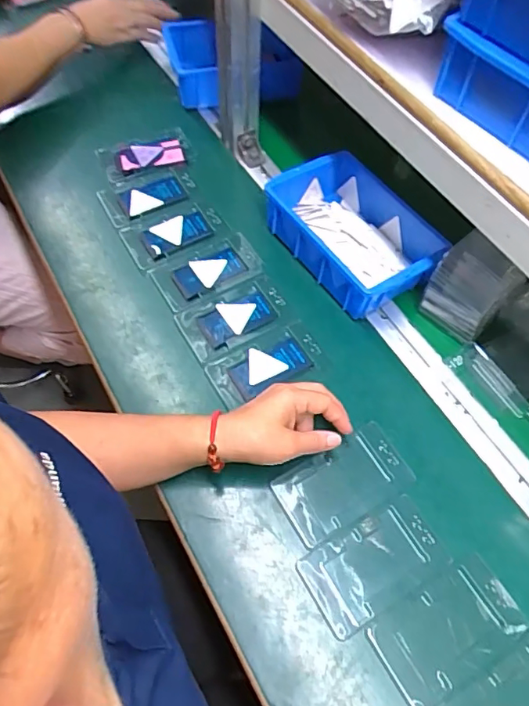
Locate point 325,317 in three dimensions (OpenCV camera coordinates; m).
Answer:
(0.071, -0.042, 0.612)

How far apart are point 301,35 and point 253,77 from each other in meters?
0.161

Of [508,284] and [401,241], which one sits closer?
[508,284]

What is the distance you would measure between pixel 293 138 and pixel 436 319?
46.8 cm

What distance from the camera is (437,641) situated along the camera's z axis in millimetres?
450

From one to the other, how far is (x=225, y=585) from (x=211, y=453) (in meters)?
0.120

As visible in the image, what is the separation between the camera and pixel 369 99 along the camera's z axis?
502mm

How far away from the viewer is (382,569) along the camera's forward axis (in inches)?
18.84

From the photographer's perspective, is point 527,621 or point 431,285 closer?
point 527,621

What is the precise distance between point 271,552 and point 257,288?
0.972 ft

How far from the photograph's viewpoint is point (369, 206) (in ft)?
2.262

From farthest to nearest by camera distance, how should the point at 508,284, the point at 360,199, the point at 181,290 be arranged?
the point at 360,199 > the point at 181,290 > the point at 508,284

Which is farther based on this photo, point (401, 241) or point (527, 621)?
point (401, 241)

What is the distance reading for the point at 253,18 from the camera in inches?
24.35

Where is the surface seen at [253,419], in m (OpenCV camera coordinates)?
(-0.010, 0.060, 0.474)

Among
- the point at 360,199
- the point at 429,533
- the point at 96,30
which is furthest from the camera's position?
the point at 96,30

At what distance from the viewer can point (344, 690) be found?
434mm

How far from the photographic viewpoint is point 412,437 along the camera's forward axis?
0.541 meters

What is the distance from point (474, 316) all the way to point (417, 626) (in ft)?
1.089

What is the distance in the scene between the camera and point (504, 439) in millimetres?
553

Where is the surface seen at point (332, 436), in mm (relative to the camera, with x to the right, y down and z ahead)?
(66, 80, 501)

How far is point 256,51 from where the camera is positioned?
66.5 cm

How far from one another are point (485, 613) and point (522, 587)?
1.76 inches
